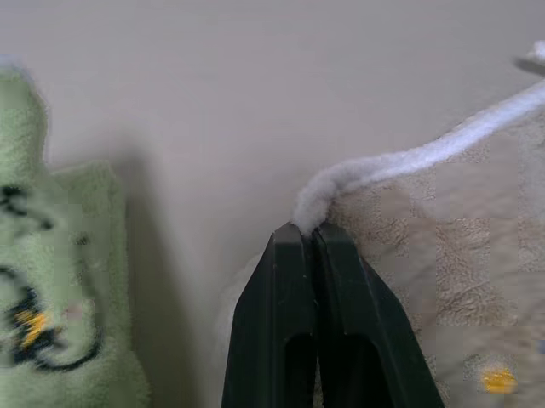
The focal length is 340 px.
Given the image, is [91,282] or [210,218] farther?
[210,218]

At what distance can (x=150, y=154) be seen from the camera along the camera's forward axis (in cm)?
17.6

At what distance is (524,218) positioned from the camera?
0.400 feet

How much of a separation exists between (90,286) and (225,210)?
6.4 centimetres

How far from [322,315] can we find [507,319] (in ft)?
0.241

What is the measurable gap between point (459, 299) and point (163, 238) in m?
0.116

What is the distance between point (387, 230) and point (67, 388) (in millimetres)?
101

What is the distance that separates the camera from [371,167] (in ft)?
0.393

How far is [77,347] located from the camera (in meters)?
0.091

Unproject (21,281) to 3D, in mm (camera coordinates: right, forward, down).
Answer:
(-66, 87, 20)

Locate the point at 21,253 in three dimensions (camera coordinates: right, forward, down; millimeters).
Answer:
(-69, 91, 13)

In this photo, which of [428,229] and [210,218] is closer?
[428,229]

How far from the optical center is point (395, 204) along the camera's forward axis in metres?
0.113

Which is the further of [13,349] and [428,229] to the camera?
[428,229]

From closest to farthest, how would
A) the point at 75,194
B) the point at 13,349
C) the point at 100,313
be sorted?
the point at 13,349 → the point at 100,313 → the point at 75,194

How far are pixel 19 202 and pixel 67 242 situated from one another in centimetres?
1.8

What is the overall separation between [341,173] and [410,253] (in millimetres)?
35

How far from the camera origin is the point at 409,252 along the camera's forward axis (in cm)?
10.9

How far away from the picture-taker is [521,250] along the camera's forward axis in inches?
4.52

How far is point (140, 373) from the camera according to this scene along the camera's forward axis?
0.108 meters

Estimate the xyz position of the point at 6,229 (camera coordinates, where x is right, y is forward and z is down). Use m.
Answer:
(-0.073, 0.091, 0.007)

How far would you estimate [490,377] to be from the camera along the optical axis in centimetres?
9.5

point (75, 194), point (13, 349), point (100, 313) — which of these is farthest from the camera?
point (75, 194)
